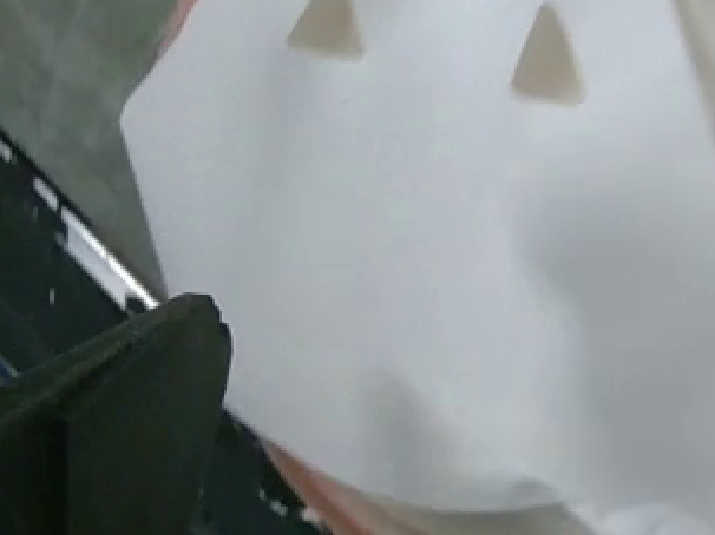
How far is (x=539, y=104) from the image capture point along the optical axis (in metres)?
0.18

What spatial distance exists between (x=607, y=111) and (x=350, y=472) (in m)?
0.09

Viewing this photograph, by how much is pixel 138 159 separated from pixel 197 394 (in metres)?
0.10

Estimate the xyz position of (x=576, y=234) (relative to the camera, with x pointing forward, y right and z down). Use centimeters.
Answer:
(18.3, 4.0, -0.6)

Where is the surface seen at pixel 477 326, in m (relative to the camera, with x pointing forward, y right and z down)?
(0.195, 0.023, 0.011)

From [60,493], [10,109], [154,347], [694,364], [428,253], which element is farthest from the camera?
[10,109]

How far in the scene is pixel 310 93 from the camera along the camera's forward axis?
21.3cm

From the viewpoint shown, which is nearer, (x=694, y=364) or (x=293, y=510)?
(x=694, y=364)

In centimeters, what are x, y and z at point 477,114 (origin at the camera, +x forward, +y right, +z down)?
(19.4, 2.3, -2.9)

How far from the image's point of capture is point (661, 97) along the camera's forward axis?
170 millimetres

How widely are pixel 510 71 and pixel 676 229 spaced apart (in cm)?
4.3

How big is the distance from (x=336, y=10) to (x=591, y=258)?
0.237ft

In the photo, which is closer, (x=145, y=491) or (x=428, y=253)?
(x=145, y=491)

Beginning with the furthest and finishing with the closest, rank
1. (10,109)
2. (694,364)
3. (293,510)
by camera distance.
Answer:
(10,109), (293,510), (694,364)

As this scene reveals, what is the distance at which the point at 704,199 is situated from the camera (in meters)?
0.17

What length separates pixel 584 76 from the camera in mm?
178

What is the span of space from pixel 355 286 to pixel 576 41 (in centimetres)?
6.8

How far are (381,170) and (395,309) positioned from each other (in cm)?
2.8

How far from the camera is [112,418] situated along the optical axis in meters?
0.12

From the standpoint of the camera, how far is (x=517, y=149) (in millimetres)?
189

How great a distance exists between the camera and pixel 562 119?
18.2 cm

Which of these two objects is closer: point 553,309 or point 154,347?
point 154,347

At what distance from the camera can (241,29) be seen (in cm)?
21.7
